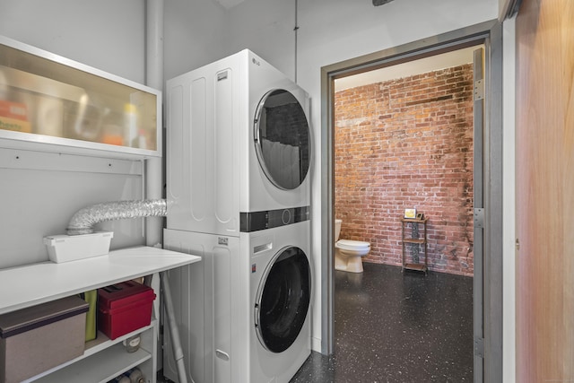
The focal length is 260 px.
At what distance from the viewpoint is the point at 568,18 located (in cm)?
70

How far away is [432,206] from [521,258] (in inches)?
109

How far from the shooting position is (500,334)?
1438mm

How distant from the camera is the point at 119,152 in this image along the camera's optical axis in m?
1.41

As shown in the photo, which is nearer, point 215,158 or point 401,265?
point 215,158

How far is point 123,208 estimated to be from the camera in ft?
5.02

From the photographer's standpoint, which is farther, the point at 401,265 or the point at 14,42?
the point at 401,265

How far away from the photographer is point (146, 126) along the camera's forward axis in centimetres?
155

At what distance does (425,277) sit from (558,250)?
317 centimetres

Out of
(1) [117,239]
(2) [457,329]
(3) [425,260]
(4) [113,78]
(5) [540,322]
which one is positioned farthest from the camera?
(3) [425,260]

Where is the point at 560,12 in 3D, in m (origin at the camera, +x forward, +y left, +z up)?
(0.75, -0.78, 0.51)

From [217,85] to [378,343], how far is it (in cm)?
225

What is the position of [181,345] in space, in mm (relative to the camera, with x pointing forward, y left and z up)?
(1675, 673, -986)

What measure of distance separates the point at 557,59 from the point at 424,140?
10.9 ft

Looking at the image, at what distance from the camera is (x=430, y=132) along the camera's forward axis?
150 inches

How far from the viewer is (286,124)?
66.4 inches

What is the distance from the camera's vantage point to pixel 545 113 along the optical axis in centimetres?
90

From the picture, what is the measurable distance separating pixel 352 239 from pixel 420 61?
2.81 m

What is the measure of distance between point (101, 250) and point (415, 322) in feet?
8.47

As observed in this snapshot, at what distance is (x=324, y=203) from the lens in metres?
2.00

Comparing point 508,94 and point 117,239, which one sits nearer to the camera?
point 508,94

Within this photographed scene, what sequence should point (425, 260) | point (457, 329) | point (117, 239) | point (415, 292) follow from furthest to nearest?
point (425, 260) → point (415, 292) → point (457, 329) → point (117, 239)

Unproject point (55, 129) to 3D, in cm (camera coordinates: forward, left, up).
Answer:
(117, 103, 28)
